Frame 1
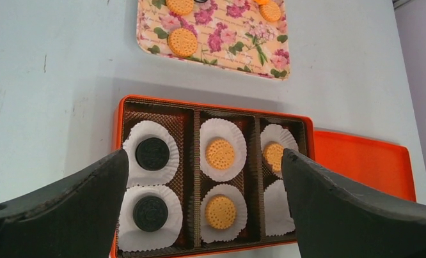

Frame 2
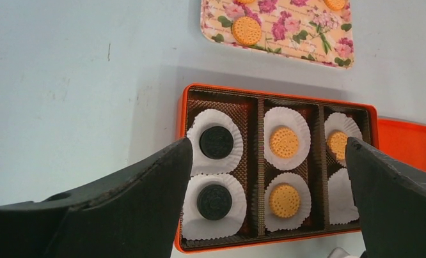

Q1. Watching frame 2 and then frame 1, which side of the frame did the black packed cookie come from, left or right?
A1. Right.

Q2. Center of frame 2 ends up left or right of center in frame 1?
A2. Left.

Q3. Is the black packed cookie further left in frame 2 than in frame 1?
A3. No.

